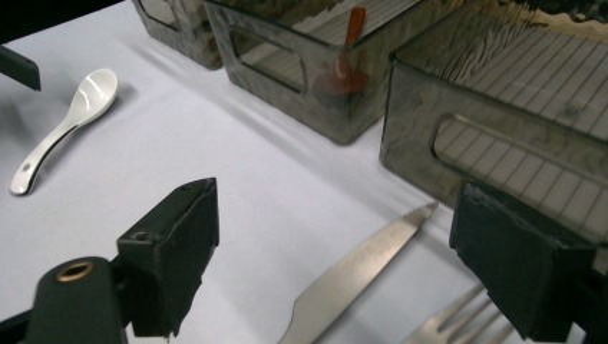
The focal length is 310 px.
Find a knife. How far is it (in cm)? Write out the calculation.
Position in the image: (327, 297)
Edge pixels: (344, 258), (368, 282)
Apparent span = √((368 - 344)² + (282 - 258)²) = 34 px
Physical span ≈ 1.7 cm
Depth = focal length · physical span / apparent span = 310 · 1.7 / 34 = 15.5 cm
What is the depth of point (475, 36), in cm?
21.9
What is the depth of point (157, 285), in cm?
6.2
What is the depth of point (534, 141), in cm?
12.0
